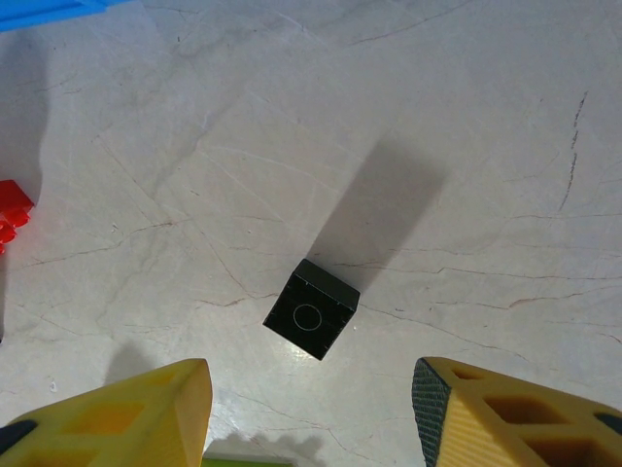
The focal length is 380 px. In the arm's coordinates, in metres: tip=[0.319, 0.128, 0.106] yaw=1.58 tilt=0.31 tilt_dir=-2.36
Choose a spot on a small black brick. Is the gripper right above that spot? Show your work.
Small black brick: at (311, 308)
Where the gripper would land: (354, 262)
Offset right in the image ≈ -0.016 m
Offset up in the image ≈ -0.016 m
Image right, in the arm's axes = (cos(yaw), sin(yaw)) = (cos(1.58), sin(1.58)) = (-0.009, 1.000)
Image up, in the arm's axes = (-sin(yaw), cos(yaw)) = (-1.000, -0.009)
Move = offset right * image right + offset up * image up = -0.016 * (-0.009, 1.000) + (-0.016) * (-1.000, -0.009) = (0.016, -0.016) m
New position = tip + move = (0.319, 0.128) + (0.016, -0.016) = (0.335, 0.112) m
Distance to move = sqrt(0.016^2 + (-0.016)^2) = 0.023 m
Lined up (within 0.02 m)? 0.023 >= 0.02, so no
